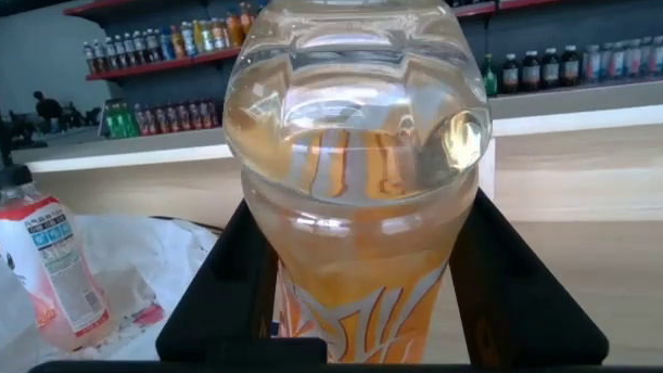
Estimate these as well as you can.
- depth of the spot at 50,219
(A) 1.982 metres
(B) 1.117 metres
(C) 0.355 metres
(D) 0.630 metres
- C
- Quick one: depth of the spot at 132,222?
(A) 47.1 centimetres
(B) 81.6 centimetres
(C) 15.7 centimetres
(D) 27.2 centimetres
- A
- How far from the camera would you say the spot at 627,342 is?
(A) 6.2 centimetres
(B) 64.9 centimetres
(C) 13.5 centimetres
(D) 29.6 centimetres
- D
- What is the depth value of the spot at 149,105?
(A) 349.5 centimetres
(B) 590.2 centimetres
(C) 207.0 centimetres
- C
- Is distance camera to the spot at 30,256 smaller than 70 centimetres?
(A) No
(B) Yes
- B
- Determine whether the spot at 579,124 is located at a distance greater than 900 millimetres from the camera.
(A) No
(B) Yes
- A
